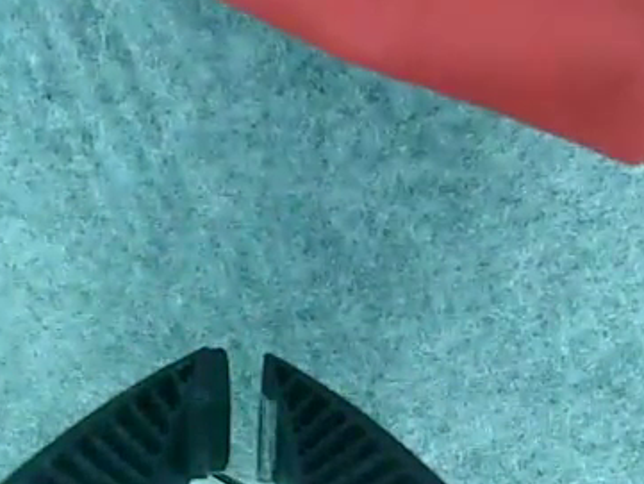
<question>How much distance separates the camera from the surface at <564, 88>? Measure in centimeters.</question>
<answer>11.8 cm</answer>
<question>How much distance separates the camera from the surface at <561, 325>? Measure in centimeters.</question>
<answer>22.2 cm</answer>
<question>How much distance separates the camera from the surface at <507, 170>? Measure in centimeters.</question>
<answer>19.9 cm</answer>
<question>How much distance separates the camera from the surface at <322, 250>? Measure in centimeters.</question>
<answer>20.9 cm</answer>
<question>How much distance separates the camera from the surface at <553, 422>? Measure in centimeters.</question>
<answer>23.9 cm</answer>
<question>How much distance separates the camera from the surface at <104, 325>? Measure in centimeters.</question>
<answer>22.0 cm</answer>
